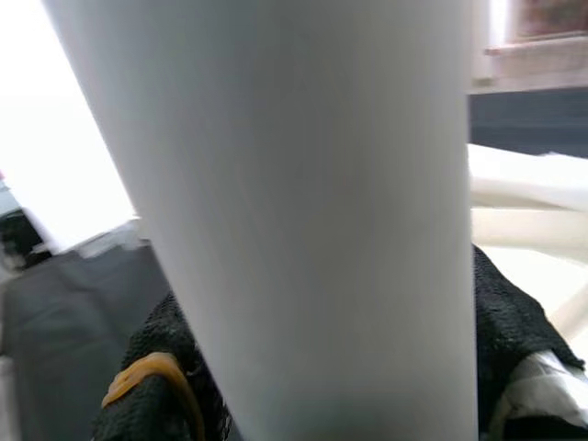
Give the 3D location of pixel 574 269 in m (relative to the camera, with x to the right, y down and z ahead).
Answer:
(0.195, 0.038, 0.255)

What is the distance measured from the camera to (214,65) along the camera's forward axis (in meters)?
0.040

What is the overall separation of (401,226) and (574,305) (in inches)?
9.77

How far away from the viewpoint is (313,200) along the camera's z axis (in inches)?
1.78

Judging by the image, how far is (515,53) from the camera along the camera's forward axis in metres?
0.852

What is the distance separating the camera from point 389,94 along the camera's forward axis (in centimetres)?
4.1

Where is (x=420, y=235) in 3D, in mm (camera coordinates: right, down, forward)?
(17, 3, 48)

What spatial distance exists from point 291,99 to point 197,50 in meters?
0.011

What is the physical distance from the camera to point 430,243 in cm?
4.9

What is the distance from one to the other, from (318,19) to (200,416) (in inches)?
2.42

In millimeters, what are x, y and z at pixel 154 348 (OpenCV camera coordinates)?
(-23, 22, 61)

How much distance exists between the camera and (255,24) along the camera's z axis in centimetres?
3.8

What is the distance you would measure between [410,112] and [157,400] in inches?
2.16

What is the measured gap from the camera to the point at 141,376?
0.192 ft

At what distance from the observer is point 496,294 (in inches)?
2.54

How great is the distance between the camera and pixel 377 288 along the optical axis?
5.0 cm

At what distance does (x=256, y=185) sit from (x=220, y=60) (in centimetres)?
1.4
